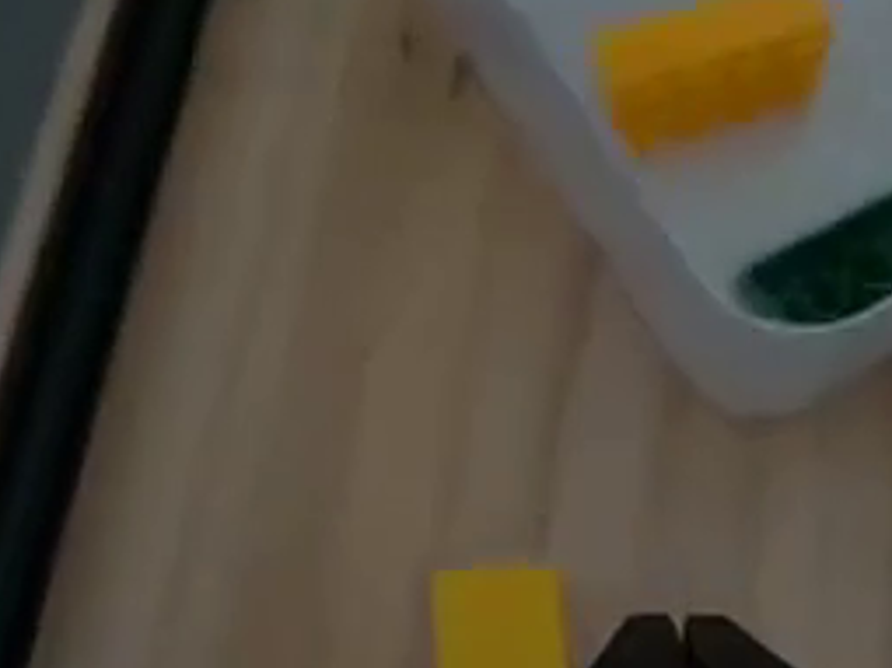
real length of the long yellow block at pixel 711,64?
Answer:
~6.1 cm.
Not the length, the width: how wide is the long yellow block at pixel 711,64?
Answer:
~3.5 cm.
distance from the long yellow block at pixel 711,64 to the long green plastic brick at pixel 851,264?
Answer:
~6.6 cm.
